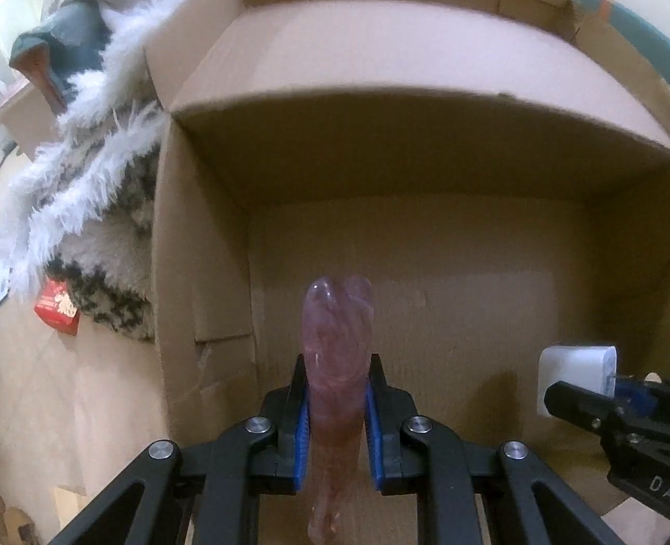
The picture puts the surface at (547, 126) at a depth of 0.104 m.
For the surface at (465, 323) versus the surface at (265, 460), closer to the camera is the surface at (265, 460).
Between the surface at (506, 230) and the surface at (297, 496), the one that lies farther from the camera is the surface at (506, 230).
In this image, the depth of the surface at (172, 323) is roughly 0.094 m.
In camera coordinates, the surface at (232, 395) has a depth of 0.139 m.
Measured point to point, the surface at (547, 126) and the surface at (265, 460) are 0.157 m apart.
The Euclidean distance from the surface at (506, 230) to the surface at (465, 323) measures 0.071 m.
